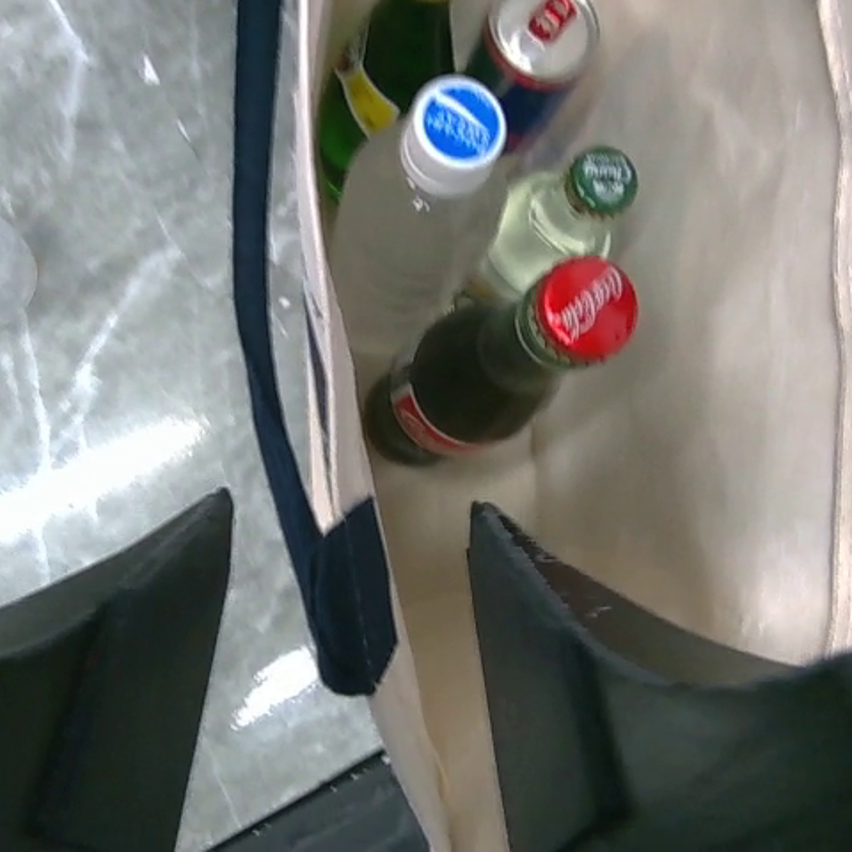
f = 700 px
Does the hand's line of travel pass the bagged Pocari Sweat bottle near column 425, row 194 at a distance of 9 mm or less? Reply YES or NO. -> NO
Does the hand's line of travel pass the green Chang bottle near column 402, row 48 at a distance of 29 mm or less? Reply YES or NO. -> YES
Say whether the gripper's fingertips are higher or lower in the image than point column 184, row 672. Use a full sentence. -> The gripper's fingertips are higher in the image.
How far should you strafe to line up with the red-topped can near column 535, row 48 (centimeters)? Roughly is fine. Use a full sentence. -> The arm's lateral step to align the jaws with the red-topped can near column 535, row 48 is 7 cm right.
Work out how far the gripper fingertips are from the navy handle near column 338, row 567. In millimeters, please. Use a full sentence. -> From the fingertips, the distance to the navy handle near column 338, row 567 comes to 15 mm.
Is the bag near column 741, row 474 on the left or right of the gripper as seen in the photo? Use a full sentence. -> Relative to the gripper, the bag near column 741, row 474 is on the right.
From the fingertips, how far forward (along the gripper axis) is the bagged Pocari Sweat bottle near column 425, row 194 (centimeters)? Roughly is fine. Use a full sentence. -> Along the gripper's pointing direction, the bagged Pocari Sweat bottle near column 425, row 194 lies ahead of the fingertips by 13 cm.
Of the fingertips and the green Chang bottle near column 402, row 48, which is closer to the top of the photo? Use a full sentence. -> The green Chang bottle near column 402, row 48 is closer to the top edge than the fingertips.
